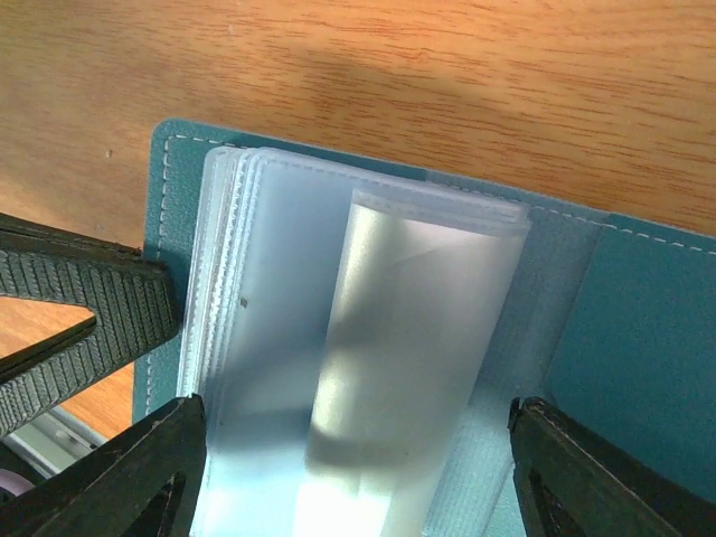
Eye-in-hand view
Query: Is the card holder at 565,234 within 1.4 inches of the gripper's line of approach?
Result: no
